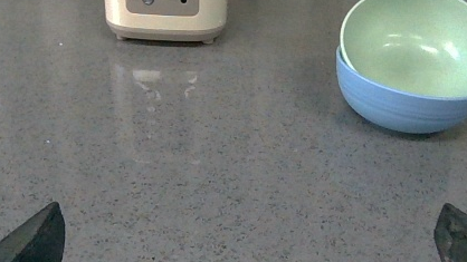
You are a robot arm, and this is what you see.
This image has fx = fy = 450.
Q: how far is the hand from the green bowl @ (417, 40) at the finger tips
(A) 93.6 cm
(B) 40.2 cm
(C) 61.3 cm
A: B
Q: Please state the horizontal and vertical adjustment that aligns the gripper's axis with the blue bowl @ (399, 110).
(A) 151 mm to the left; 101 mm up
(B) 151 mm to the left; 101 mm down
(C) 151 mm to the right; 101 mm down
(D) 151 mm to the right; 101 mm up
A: C
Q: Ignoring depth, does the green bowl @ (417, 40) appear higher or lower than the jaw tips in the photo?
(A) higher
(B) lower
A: A
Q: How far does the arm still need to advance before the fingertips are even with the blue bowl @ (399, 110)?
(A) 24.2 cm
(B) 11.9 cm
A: A
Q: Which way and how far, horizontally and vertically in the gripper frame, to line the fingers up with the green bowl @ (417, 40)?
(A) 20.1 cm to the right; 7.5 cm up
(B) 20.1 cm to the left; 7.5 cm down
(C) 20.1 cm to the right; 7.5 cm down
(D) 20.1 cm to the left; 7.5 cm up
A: C
